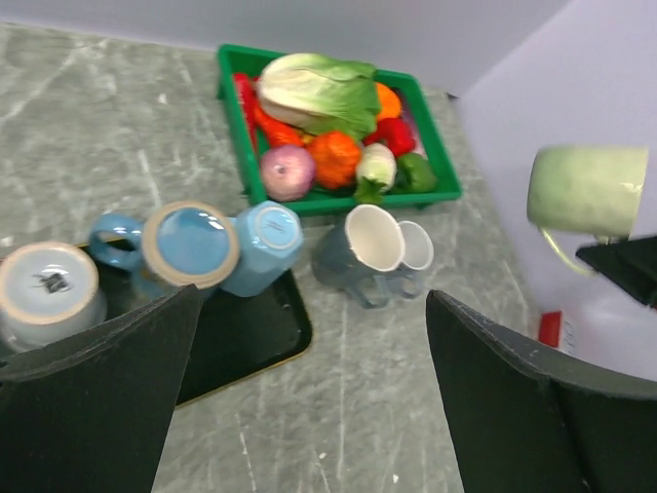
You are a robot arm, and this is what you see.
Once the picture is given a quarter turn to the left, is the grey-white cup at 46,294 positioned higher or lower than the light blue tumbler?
lower
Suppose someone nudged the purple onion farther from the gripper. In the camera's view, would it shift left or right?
left
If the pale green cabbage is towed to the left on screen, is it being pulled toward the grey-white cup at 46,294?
yes
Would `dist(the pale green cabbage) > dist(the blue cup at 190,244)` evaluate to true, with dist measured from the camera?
yes
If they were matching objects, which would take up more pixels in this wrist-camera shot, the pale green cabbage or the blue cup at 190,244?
the blue cup
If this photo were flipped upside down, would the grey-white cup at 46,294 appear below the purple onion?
no
